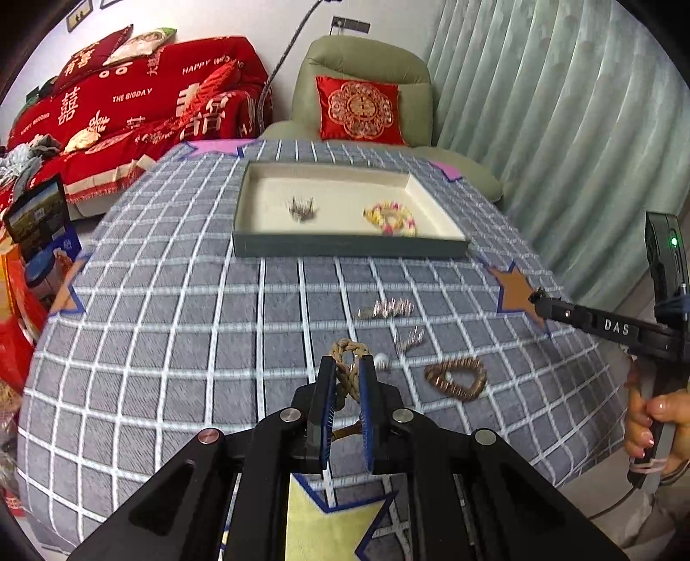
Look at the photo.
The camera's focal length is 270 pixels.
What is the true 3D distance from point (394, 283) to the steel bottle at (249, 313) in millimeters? I don't see any steel bottle in this image.
Give a pixel on the tray, and its distance along the optical axis in millimeters. (345, 248), 285 millimetres
The tabletop at (173, 323) — depth in millimeters? About 196 millimetres.
